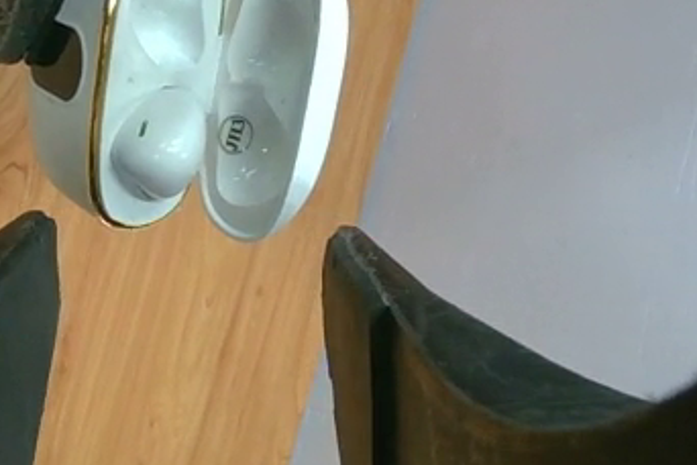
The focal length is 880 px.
Give the 3D distance separating the charging case at (186, 76) and the white earbud at (157, 143). (in centimeters)
=> 1.3cm
